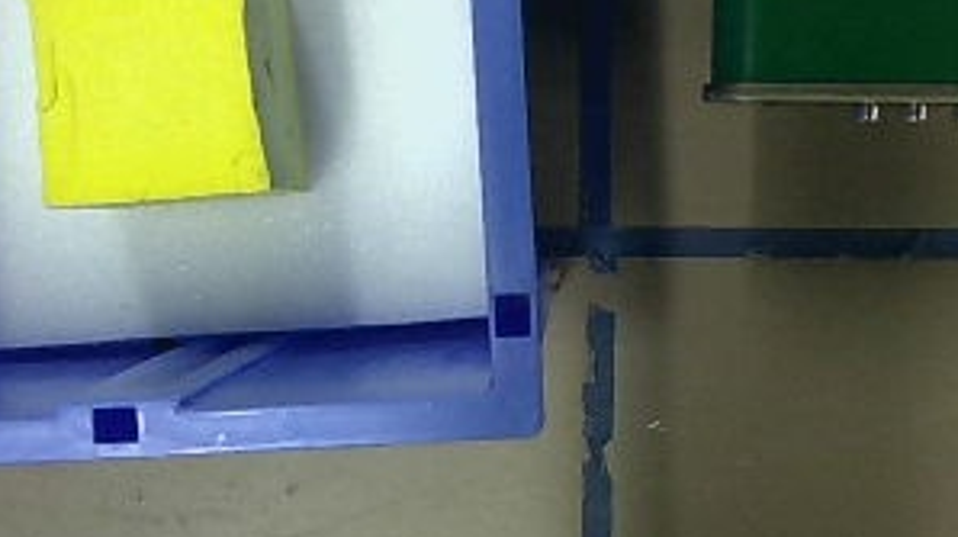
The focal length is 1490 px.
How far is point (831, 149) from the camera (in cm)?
48.6
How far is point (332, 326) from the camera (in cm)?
45.8
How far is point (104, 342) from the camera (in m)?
0.456
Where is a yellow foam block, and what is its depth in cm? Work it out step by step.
Location: (168, 101)
Opposite edges: (41, 92), (294, 71)
Apparent size = √((294 − 41)² + (92 − 71)²) = 254 px
True size ≈ 7.1 cm
Distance from the camera = focal length × true size / apparent size = 1490 × 7.1 / 254 = 41.6 cm
